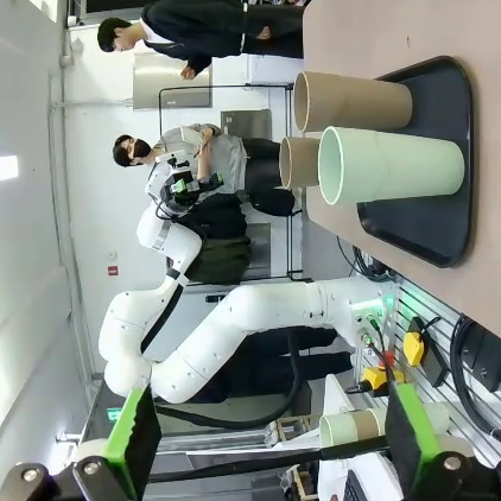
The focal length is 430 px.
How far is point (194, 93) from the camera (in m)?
4.252
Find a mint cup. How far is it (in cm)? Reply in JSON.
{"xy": [389, 164], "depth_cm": 43.4}
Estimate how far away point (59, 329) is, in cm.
415.6
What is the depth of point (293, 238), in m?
4.673
